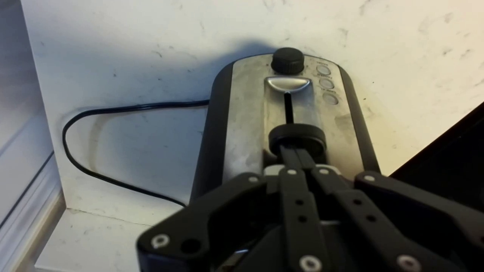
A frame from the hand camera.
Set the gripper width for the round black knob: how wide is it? About 0.027 m.
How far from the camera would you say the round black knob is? About 0.235 m.
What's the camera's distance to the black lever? About 0.172 m.
